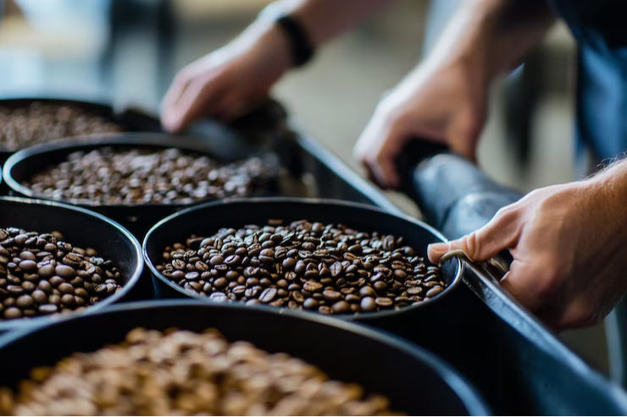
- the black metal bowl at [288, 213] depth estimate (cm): 93.3
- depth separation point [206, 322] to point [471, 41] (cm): 47.7
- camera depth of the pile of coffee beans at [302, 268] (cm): 80.7
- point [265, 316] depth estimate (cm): 70.3
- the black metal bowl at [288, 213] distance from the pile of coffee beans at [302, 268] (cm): 13.3
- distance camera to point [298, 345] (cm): 69.9
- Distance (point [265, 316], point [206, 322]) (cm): 4.2
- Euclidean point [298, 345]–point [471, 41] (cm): 59.4
